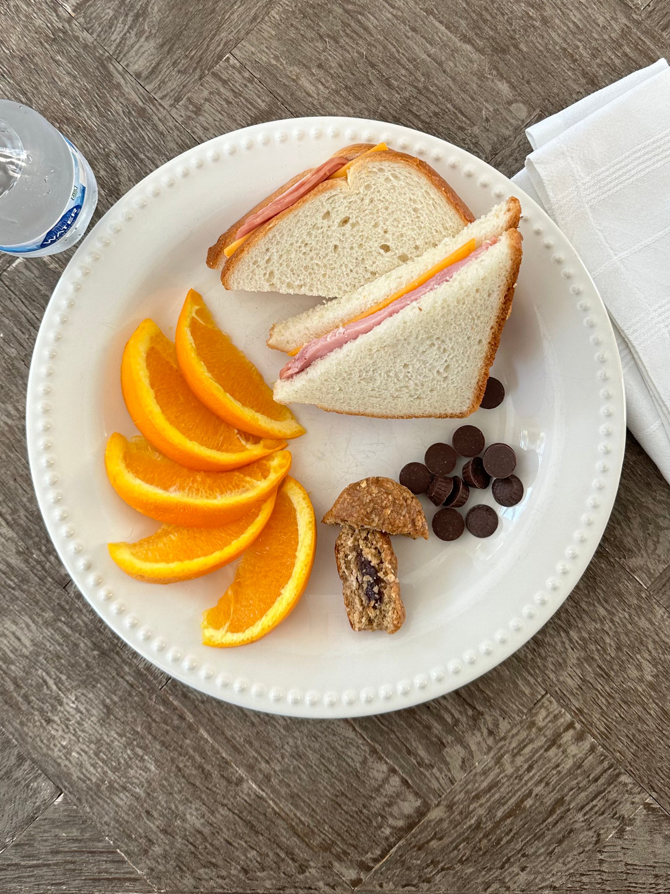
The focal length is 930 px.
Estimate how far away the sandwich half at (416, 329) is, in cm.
43.2
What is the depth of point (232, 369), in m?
0.44
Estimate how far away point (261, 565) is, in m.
0.44
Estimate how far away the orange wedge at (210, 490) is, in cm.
43.3
